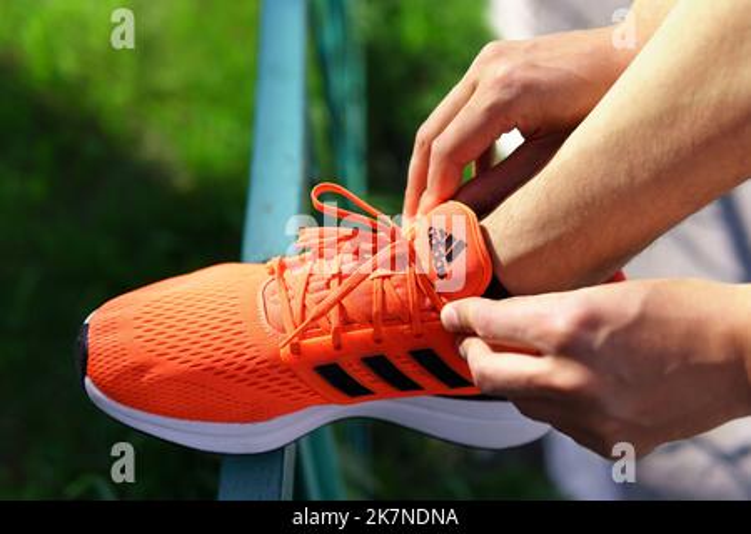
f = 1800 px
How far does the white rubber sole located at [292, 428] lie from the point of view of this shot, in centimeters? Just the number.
98.3
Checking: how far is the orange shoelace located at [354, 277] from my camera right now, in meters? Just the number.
0.989
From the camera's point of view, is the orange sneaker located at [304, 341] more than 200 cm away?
no
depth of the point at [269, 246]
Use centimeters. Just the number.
103.3
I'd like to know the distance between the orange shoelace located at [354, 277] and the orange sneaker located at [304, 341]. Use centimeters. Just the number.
4.4
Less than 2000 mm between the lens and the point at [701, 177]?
yes
